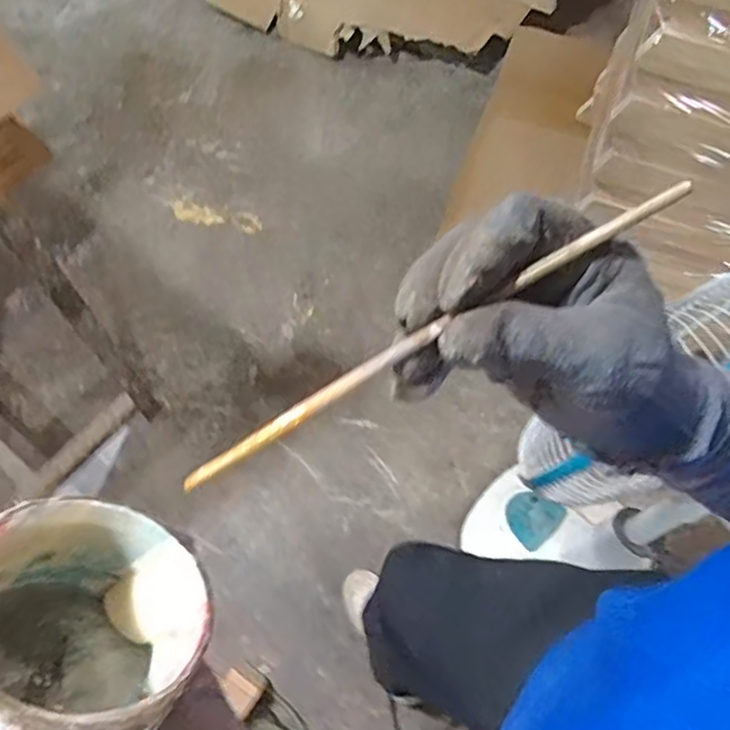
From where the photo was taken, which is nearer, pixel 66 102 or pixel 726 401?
pixel 726 401

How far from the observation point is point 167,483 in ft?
4.272

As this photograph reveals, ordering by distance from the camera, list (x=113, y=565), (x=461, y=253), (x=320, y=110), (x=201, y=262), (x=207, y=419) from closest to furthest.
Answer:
(x=461, y=253), (x=113, y=565), (x=207, y=419), (x=201, y=262), (x=320, y=110)

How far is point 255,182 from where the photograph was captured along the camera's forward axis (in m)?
1.662

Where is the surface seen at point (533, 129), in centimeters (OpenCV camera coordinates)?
(43.3, -60.4, 167.1)

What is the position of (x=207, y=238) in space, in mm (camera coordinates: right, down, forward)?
(-383, -307, 1580)

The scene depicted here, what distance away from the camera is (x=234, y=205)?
1.654 metres

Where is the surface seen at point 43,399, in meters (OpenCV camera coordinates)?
(-0.694, 0.075, 1.406)

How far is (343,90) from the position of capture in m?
1.766

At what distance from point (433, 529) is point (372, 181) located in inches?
35.30

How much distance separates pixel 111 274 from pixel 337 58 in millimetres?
858

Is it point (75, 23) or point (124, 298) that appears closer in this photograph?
point (124, 298)

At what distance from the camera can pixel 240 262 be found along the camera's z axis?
5.172 ft

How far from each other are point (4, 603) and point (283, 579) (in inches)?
42.23

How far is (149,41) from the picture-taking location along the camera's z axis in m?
1.848

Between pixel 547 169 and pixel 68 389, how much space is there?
1305 mm

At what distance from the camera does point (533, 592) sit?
0.626 m

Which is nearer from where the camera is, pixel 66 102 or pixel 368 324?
pixel 368 324

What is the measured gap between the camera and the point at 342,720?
1160 mm

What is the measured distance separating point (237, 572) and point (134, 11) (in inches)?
62.19

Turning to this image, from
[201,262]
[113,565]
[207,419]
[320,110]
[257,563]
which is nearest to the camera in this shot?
[113,565]

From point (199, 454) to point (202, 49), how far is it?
1.182 m

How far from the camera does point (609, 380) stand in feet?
0.728
